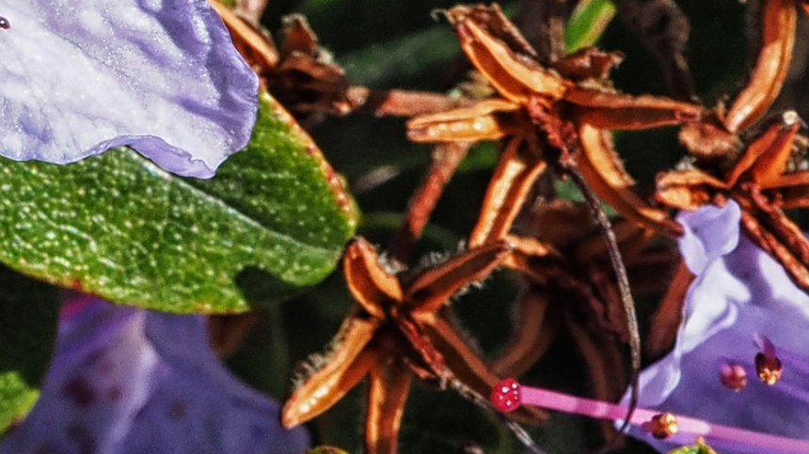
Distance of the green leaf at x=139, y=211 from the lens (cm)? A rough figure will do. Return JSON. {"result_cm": 11}
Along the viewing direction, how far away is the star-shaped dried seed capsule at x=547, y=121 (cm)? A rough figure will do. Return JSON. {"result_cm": 11}
